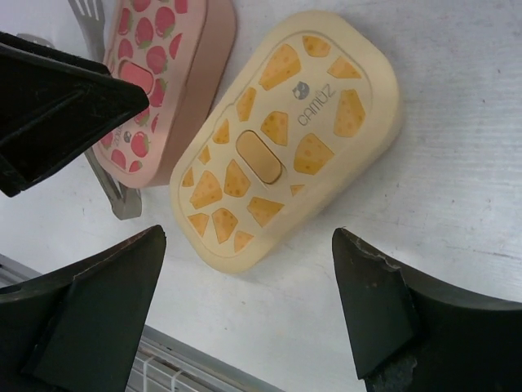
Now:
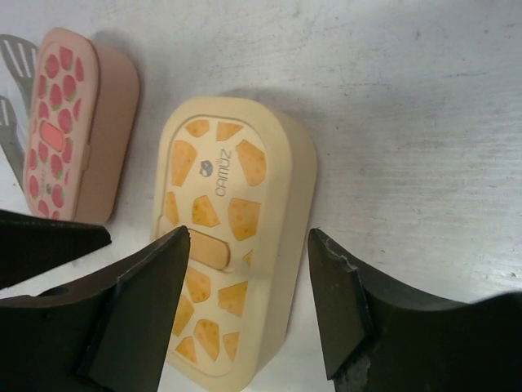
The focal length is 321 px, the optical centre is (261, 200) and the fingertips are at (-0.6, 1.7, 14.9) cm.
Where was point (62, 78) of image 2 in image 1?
[155, 11]
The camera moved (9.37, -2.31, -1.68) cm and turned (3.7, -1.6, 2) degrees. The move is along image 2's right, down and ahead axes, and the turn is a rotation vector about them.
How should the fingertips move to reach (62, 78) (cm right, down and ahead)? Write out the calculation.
Same point in image 1: (155, 11)
Lens distortion: small
Corrected for the turn = (155, 11) rotated by (-3.7, 1.6, -2) degrees = (162, 43)
Disparity in x = 162 - 62 = 100 px
Pixels from centre = 162 - 261 = -99 px
Depth = (focal length · move right - pixels from centre · move ahead) / disparity = (321 · 9.37 - (-99) · (-1.68)) / 100 = (3007.77 - 166.32) / 100 = 2841.45 / 100 = 28.4 cm
Right of the camera ≈ -17.9 cm
Down from the camera ≈ -11.0 cm
From the fingertips = (right, down, depth) - fingertips = (-17.9, -11.0, 28.4) - (-0.6, 1.7, 14.9) = (-17.3, -12.7, 13.5) cm
Would closing now pinch that exact spot? no
